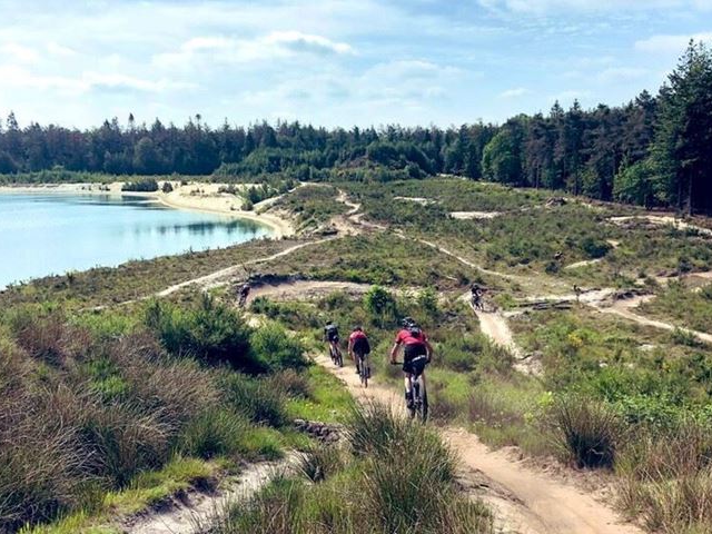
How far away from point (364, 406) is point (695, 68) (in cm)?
5909

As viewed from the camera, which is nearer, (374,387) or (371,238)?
(374,387)

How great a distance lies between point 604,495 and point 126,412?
6.14 m

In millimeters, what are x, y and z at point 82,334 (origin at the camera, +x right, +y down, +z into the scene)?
(-4948, 1219, 11807)

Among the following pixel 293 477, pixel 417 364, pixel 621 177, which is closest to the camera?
pixel 293 477

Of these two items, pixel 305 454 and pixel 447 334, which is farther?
pixel 447 334

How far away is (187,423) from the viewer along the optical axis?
9114 mm

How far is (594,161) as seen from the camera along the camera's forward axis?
255 feet

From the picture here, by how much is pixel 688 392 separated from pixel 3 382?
1302 centimetres

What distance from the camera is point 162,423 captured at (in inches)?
353

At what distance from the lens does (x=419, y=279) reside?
36556 millimetres

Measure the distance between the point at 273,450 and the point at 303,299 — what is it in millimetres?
22812

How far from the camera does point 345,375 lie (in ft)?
57.0

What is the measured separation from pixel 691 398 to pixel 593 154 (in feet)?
236

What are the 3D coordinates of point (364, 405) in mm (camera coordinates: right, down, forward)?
(117, 1973, 9372)

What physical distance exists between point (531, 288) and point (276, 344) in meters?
20.1

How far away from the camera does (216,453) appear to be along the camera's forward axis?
8.81 meters

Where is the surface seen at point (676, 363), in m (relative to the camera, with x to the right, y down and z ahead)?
(8.82, 2.65, 18.28)

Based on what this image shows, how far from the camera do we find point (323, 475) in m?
7.75

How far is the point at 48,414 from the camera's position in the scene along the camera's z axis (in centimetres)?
791

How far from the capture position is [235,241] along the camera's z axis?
217 ft

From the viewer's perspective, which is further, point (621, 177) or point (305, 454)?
point (621, 177)

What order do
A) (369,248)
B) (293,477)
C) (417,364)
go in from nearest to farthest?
(293,477) < (417,364) < (369,248)
